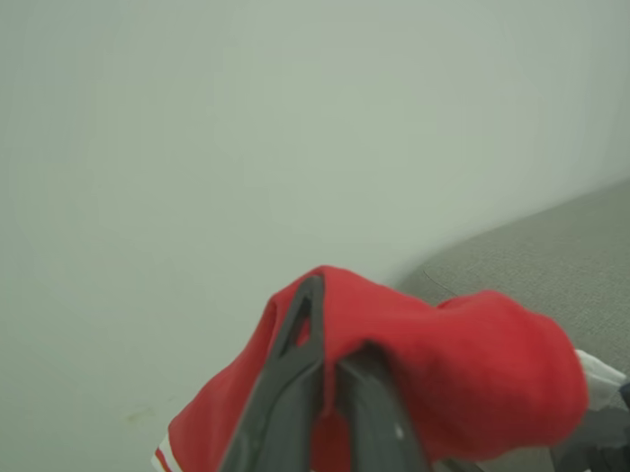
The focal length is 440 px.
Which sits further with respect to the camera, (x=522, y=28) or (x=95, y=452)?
(x=522, y=28)

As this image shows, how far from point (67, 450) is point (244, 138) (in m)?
0.419

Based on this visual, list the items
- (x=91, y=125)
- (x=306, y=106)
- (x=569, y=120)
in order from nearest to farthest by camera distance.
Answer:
(x=91, y=125) → (x=306, y=106) → (x=569, y=120)

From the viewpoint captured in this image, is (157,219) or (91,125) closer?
(91,125)

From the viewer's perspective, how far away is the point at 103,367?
1.584ft

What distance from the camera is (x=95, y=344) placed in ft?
1.537

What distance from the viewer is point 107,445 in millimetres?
514

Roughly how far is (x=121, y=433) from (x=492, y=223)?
71.2 cm

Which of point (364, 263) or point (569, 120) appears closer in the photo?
point (364, 263)

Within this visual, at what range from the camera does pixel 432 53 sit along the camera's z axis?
614 mm

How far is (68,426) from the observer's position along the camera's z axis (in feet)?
1.572

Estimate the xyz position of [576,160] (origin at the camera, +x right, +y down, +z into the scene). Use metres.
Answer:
(0.556, -0.161, 0.917)

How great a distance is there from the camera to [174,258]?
0.493 metres

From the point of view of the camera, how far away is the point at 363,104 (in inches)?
22.70

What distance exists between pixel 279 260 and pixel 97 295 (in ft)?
0.728

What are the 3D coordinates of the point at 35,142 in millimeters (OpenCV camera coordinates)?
(-244, -82, 387)

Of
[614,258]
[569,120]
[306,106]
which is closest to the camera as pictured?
[306,106]

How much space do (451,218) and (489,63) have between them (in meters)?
0.247

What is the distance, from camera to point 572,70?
31.47 inches

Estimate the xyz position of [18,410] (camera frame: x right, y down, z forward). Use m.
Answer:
(-0.313, 0.184, 0.441)

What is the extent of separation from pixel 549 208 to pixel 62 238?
35.71 inches

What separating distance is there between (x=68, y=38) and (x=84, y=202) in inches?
5.63

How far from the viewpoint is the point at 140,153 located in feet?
1.445
